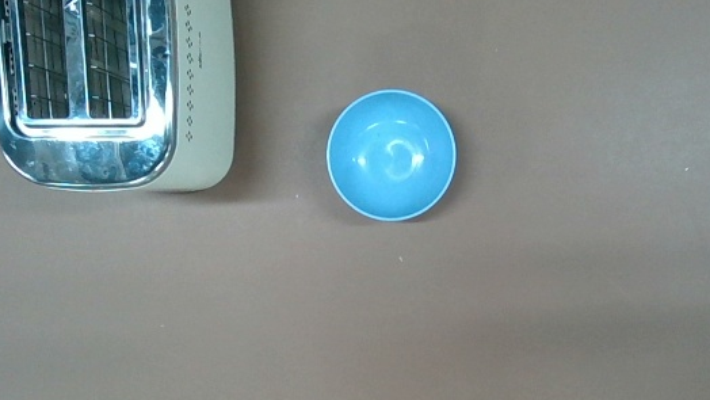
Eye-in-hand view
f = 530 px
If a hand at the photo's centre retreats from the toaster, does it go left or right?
right
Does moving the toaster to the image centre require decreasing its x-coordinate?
no
